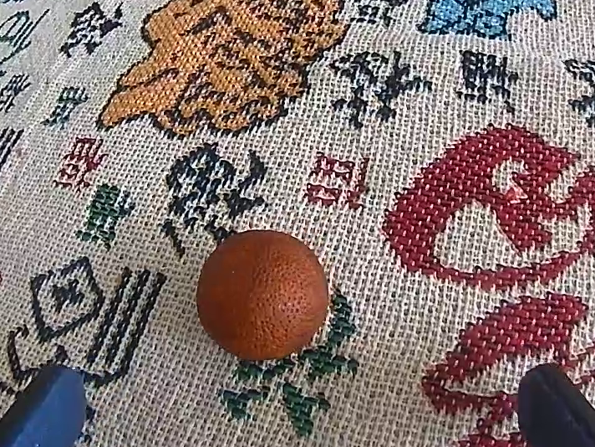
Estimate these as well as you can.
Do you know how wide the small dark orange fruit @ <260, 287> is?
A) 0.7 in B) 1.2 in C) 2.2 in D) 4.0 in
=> B
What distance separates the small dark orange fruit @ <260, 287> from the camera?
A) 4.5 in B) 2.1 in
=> A
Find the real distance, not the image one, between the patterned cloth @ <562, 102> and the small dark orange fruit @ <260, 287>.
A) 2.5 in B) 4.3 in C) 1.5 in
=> B
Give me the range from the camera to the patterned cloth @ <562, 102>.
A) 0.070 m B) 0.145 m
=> B
